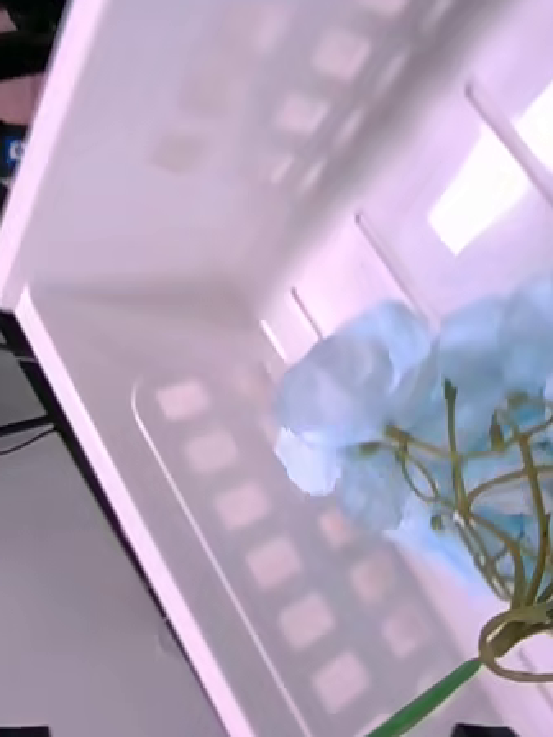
> What's the camera's distance to point 173,79?
208mm
> Which is nearer in depth, point 230,640 or point 68,724?
Point 230,640
> Give me the range from the camera to point 337,636.
236mm
> Along the viewing direction, how far away is point 181,312?
290mm
> what is distance of point 379,698 to the camera
230mm
